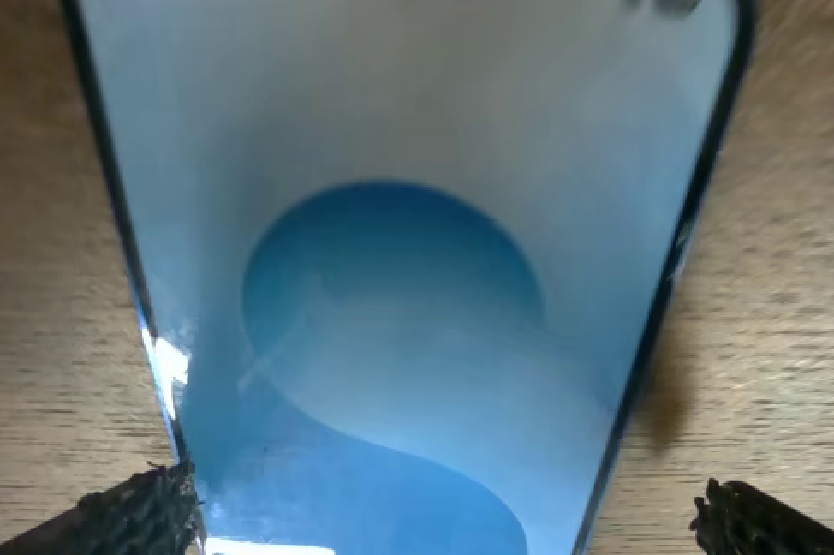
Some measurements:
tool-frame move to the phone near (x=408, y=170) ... Left 0.2 in, up 2.2 in and forward 0.3 in.
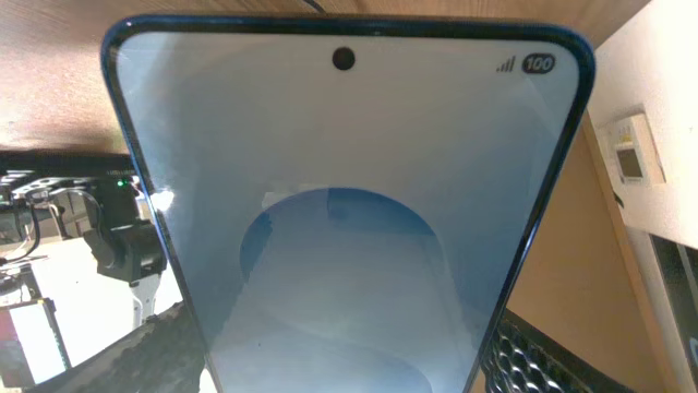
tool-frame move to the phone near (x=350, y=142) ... Right 0.0 in, up 2.1 in and back 0.3 in.
